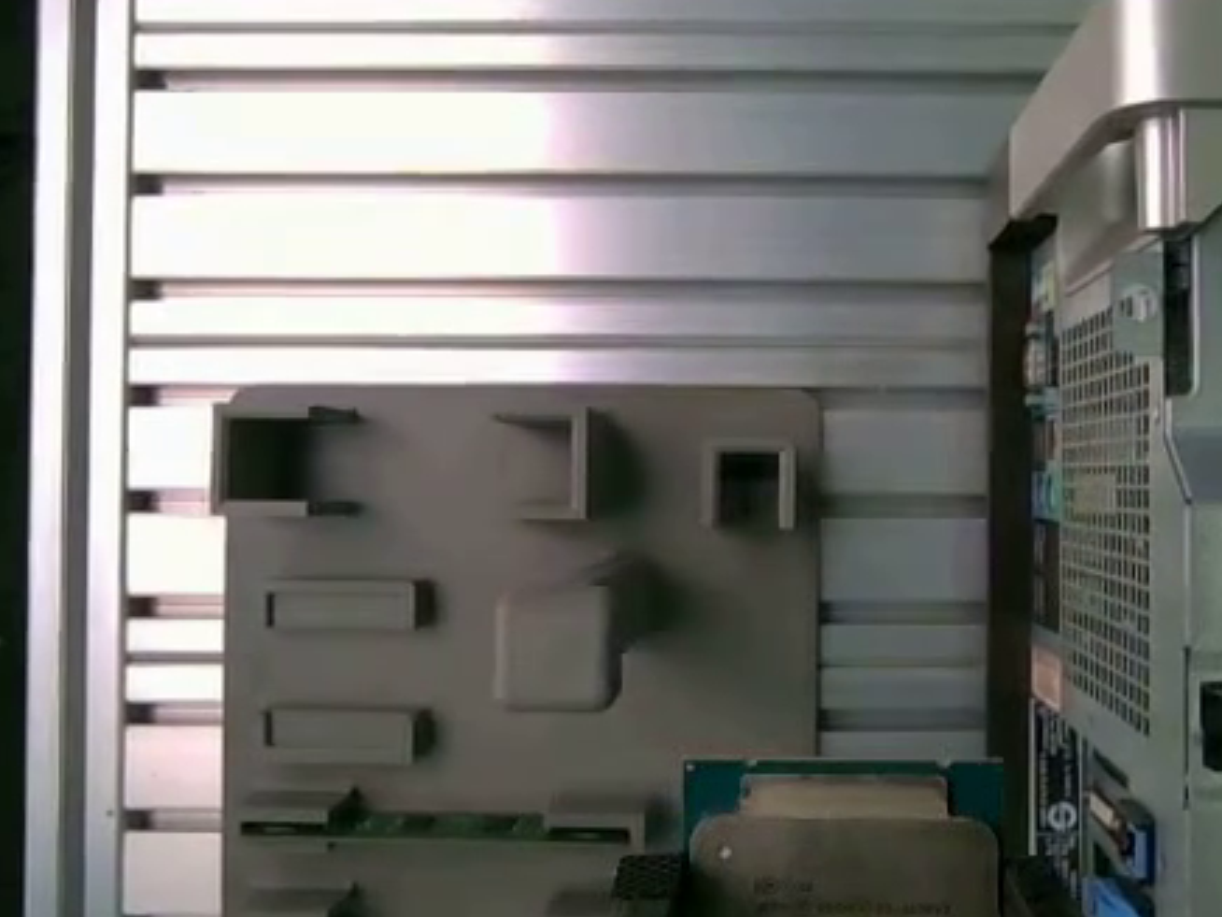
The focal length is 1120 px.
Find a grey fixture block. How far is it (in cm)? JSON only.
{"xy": [601, 621], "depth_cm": 26.9}
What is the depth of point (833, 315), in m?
0.42
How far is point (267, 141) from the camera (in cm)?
41.7
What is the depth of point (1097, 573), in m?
0.32
